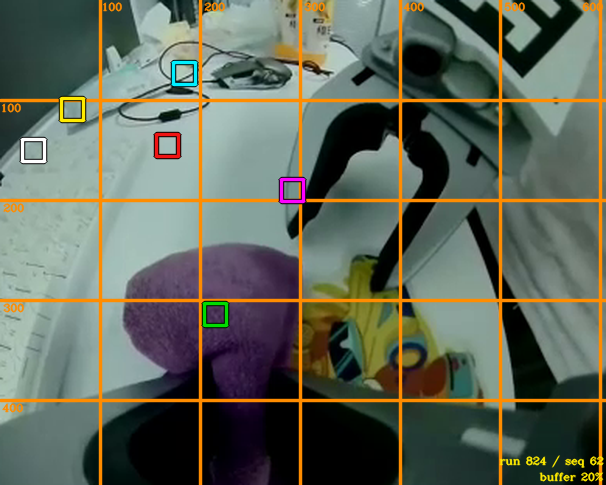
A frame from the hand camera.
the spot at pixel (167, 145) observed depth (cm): 21.0
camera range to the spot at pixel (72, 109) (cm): 23.1
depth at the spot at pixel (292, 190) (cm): 14.3
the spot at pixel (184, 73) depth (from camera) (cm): 33.2
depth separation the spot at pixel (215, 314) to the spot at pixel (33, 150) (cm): 4.3
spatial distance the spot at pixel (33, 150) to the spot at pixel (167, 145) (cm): 14.4
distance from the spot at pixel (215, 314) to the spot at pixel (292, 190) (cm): 8.9
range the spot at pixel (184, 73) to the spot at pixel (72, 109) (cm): 20.2
